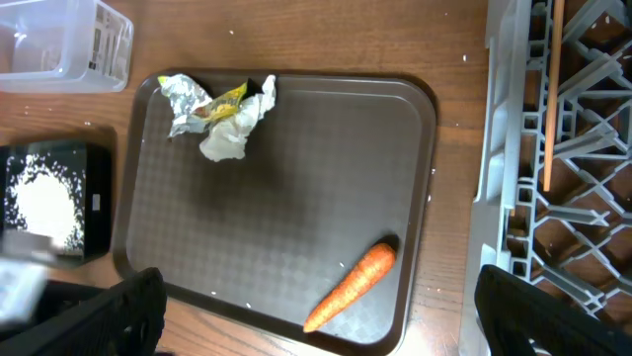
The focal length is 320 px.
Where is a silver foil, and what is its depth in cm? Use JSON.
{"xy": [190, 98], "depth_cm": 41.9}
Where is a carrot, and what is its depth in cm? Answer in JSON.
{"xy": [373, 266], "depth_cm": 31.8}
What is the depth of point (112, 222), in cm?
47.5
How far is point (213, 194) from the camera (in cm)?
41.9
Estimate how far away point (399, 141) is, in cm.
34.4
